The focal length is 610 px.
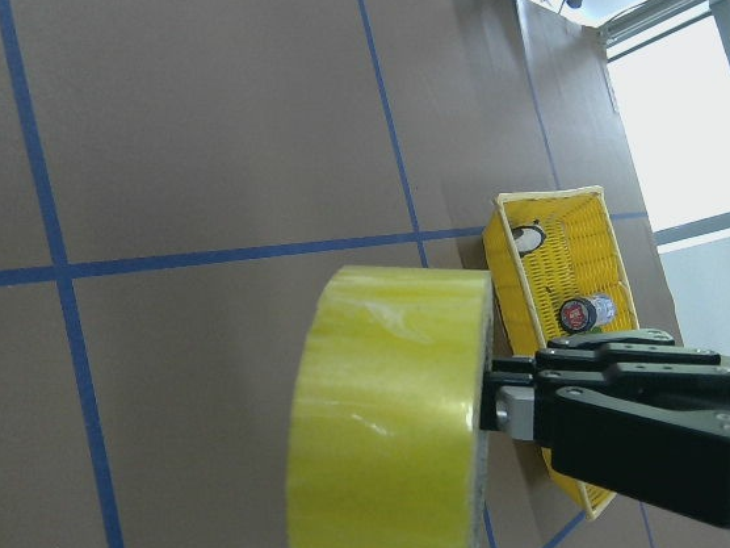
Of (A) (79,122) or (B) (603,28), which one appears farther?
(B) (603,28)

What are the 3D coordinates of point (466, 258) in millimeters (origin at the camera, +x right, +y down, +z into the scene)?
(125, -19, 750)

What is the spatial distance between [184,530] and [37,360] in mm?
153

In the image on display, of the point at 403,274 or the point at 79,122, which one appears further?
the point at 79,122

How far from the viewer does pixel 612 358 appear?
23.5 centimetres

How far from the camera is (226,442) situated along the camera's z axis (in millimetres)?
458

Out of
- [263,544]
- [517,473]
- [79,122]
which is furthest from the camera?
[517,473]

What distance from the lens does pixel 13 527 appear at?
347 millimetres

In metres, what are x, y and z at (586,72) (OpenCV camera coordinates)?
(0.430, -0.390, 1.196)

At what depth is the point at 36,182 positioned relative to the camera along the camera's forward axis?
1.311ft

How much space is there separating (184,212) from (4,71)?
0.150 m

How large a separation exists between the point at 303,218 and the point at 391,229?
124mm

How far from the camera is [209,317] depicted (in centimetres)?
47.2

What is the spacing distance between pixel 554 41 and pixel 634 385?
40.98 inches

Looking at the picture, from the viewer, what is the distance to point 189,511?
0.425 meters

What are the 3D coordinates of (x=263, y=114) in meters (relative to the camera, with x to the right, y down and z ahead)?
(-0.093, -0.146, 0.559)

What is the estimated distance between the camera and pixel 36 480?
1.182 ft

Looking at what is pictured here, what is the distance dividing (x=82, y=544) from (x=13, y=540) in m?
0.040

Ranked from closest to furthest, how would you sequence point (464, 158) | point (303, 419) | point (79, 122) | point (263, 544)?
1. point (303, 419)
2. point (79, 122)
3. point (263, 544)
4. point (464, 158)

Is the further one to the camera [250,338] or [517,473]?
[517,473]

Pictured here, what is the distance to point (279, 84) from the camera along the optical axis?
582 millimetres

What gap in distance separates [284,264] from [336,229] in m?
0.081

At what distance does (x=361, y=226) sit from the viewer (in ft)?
2.044
